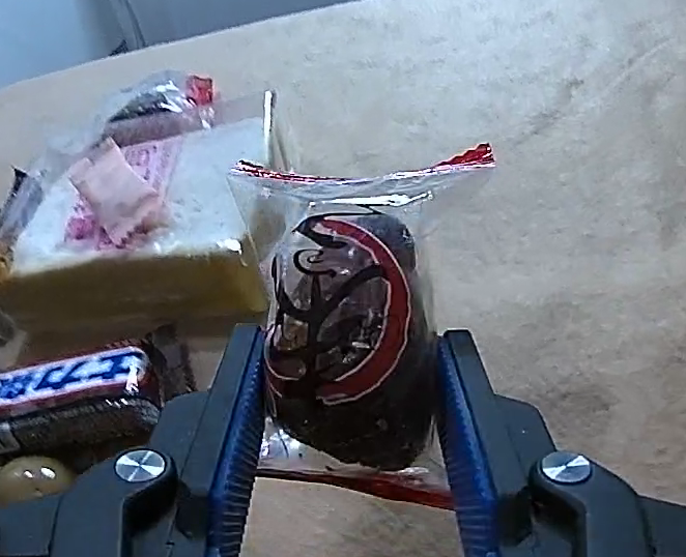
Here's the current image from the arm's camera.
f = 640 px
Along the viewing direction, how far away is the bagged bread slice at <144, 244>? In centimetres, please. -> Around 19.5 centimetres.
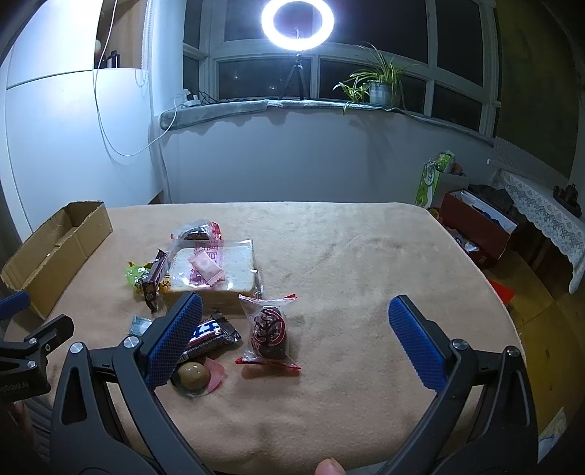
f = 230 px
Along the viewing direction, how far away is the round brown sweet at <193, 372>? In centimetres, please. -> Around 15.0 centimetres.
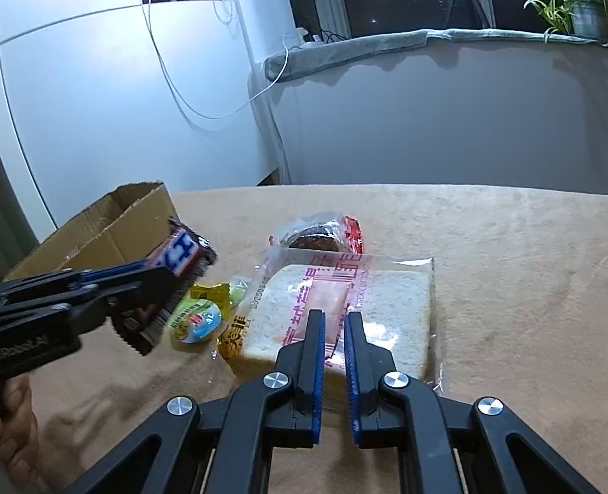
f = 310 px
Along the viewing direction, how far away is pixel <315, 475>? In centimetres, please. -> Around 11.5 centimetres.
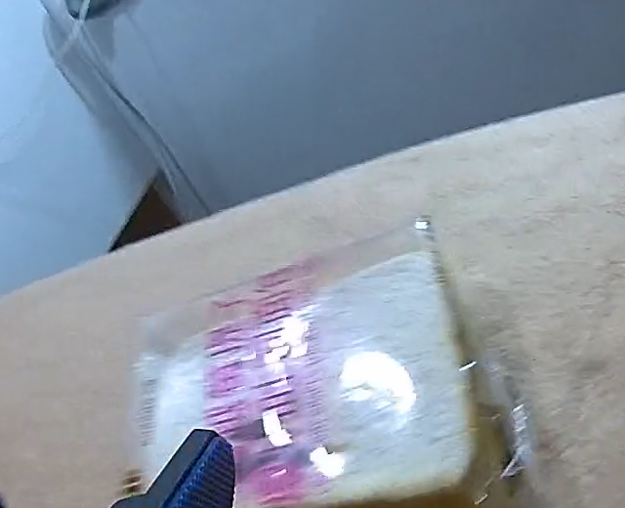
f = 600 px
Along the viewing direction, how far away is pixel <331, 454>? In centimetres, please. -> Around 13.9 centimetres.
